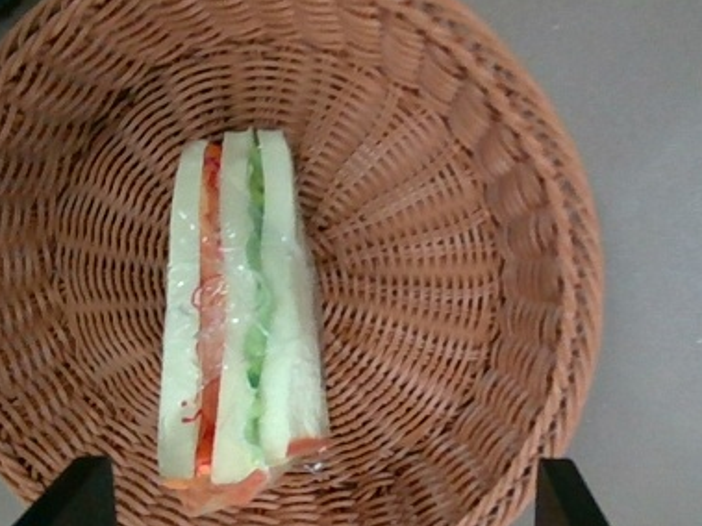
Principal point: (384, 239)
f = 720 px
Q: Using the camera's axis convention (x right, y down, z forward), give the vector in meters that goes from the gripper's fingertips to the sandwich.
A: (-0.040, -0.026, 0.096)
